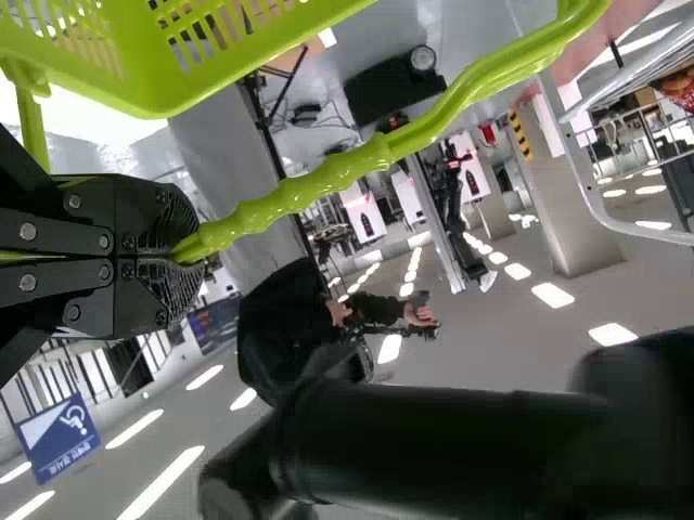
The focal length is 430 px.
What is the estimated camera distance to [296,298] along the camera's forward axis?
155.5cm

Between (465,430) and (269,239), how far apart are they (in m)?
1.366

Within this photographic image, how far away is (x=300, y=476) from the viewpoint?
0.275 metres

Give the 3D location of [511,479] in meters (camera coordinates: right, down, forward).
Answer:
(0.084, 0.115, 0.216)

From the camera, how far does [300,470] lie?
10.82 inches

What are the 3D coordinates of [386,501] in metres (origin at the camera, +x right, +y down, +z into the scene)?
(0.023, 0.141, 0.242)

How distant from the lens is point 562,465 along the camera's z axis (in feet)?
0.695

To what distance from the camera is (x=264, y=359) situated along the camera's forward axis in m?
1.479

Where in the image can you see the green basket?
(141, 65)

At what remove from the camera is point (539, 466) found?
215 millimetres

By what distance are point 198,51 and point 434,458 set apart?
0.329 meters

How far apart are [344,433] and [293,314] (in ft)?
4.206

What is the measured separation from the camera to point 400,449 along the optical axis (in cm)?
24.5

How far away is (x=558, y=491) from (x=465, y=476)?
44 mm

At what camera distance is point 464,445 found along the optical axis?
23.2cm
